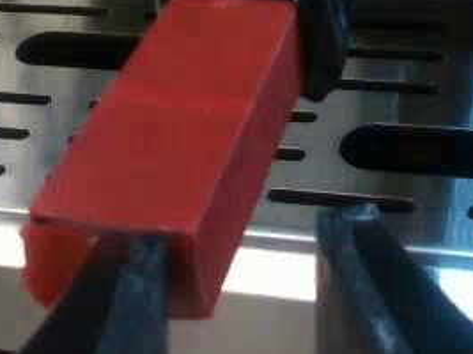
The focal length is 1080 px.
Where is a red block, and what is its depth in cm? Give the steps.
Pixel: (172, 151)
Edge pixels: (89, 120), (259, 191)
Span in pixels = sqrt((259 - 89)^2 + (191 - 120)^2) = 184 px
Real span ≈ 2.2 cm
Depth = focal length * real span / span in pixels = 1080 * 2.2 / 184 = 12.9 cm
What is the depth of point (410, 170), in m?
0.280
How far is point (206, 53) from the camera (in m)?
0.140
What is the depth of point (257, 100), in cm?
13.2
